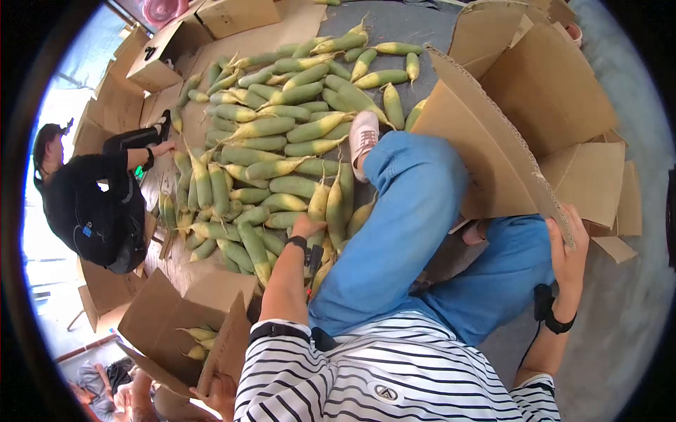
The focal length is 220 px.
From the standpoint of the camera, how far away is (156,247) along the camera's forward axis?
0.759 m

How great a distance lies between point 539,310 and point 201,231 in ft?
3.052

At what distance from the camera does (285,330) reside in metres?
0.235

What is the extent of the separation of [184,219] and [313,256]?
62.5 cm

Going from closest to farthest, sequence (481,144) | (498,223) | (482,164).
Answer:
(481,144), (482,164), (498,223)

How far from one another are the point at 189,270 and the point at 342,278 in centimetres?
85.2

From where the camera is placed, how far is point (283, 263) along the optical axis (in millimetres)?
392

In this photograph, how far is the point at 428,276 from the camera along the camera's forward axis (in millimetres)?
713

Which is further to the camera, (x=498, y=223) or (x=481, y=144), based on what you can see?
(x=498, y=223)

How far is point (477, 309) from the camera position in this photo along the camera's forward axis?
1.087 feet

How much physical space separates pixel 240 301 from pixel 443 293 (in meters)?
0.482

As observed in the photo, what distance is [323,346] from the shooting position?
30.6cm

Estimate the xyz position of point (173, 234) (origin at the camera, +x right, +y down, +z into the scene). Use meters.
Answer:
(-0.847, 0.070, 0.758)

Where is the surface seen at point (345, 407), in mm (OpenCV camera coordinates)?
(-8, 172, 142)

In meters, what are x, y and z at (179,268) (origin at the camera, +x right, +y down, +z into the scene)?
(-0.821, 0.229, 0.754)

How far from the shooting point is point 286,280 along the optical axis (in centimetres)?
35.4

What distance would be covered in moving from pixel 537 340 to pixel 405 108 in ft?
2.698

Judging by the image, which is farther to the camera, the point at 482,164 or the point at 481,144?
the point at 482,164

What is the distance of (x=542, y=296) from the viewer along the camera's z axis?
0.792 ft

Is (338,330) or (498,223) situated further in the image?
(498,223)

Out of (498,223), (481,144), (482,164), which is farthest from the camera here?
(498,223)

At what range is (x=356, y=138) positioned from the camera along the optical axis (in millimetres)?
646

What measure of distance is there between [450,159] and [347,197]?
0.425 meters
